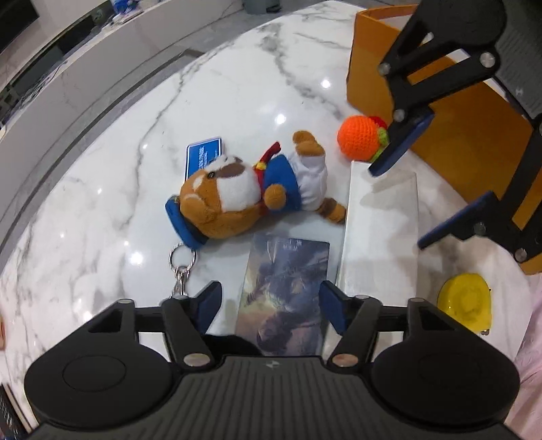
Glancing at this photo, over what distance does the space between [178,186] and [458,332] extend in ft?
0.787

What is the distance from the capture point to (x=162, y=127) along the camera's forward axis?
0.883 ft

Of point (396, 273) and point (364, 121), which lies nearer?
point (396, 273)

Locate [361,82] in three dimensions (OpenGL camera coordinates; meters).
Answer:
(0.089, 0.146, -0.208)

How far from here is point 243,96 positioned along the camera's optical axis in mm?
271

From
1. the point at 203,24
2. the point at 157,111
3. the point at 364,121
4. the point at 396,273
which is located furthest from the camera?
the point at 203,24

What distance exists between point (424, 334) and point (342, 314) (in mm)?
38

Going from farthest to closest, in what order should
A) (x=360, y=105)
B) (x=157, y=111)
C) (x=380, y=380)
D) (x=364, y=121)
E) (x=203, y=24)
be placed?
1. (x=203, y=24)
2. (x=157, y=111)
3. (x=360, y=105)
4. (x=364, y=121)
5. (x=380, y=380)

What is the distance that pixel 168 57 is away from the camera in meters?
1.061

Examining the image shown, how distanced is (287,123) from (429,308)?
8.68 inches

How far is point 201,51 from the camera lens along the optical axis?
3.379ft

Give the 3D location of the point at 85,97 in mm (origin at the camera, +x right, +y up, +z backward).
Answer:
(-973, 707, -945)

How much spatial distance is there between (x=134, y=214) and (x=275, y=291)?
6.39 inches

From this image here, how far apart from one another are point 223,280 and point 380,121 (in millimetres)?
192

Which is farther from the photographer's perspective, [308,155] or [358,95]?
[358,95]

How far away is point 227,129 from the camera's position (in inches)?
9.93

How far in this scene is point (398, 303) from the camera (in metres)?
0.144

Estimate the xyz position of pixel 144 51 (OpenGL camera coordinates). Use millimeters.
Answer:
(-700, 995, -1029)

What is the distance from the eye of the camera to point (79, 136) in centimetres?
91.9

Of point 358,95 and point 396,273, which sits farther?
point 358,95

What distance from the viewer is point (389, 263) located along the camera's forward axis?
0.155m

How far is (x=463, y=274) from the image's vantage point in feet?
0.511

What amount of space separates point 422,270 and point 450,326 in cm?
12.4
